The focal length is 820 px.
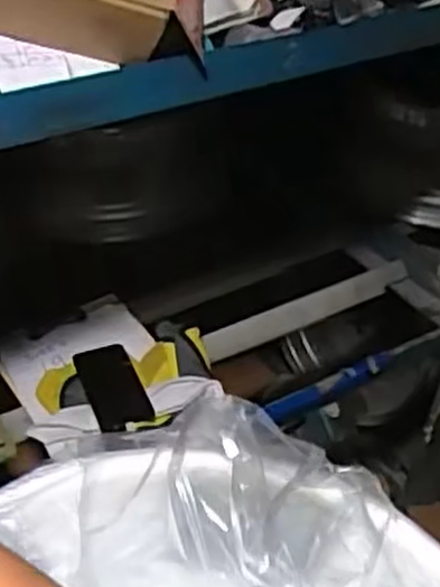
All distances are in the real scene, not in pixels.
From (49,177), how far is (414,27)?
806 mm

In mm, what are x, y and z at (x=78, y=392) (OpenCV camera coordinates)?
(-205, 144, 1177)

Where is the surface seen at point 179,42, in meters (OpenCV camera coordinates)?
(-0.036, -0.222, 0.745)

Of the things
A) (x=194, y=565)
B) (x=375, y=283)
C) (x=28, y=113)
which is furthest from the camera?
(x=375, y=283)

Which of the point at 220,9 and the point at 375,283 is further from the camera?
the point at 375,283

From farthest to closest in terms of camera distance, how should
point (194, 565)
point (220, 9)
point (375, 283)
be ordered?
point (375, 283)
point (220, 9)
point (194, 565)

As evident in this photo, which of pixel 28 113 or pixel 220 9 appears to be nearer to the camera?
pixel 28 113

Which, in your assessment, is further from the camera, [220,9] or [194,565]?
[220,9]

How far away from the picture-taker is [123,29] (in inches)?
27.98

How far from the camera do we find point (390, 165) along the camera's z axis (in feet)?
5.443

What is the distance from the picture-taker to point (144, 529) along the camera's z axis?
2.013 ft

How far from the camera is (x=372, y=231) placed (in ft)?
5.663

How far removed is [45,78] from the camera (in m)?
0.724

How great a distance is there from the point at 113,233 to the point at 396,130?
22.76 inches

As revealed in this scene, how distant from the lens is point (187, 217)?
1667 mm

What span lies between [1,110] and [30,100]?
0.027 metres

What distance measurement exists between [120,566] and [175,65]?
1.456ft

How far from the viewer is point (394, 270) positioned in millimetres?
1573

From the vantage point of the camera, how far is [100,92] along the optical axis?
0.733 metres

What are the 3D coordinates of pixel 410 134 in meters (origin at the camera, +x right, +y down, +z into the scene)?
(0.363, -0.300, 1.610)

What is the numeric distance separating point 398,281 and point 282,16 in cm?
72.6

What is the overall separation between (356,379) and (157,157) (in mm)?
617

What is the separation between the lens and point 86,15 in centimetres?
69.6
